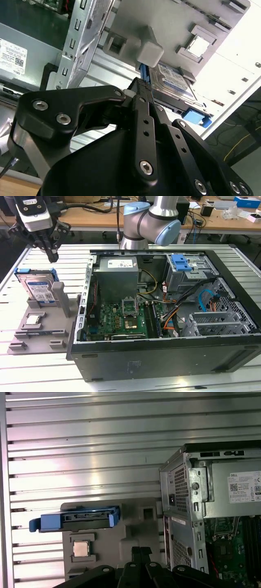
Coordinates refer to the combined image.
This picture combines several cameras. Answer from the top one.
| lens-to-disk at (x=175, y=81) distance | 11.3 inches. |
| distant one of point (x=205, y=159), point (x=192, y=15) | Point (x=192, y=15). |
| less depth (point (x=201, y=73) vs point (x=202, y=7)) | Point (x=202, y=7). |
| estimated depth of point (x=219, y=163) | 3.5 inches. |
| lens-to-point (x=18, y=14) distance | 11.3 inches. |
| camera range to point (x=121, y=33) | 13.0 inches. |
